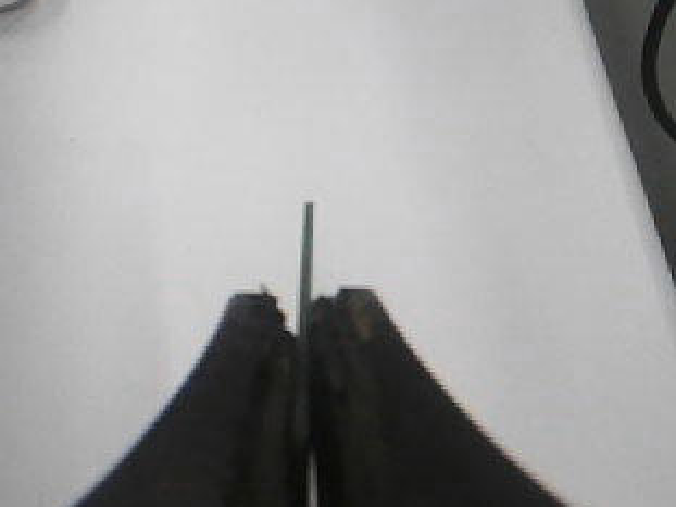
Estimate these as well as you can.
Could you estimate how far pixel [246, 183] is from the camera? 34.5 centimeters
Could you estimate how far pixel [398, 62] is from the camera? 36.6 centimeters
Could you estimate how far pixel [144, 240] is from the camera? 33.6 centimeters
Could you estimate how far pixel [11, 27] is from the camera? 35.9 centimeters
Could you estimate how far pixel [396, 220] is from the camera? 34.4 centimeters
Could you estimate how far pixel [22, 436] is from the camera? 31.2 centimeters
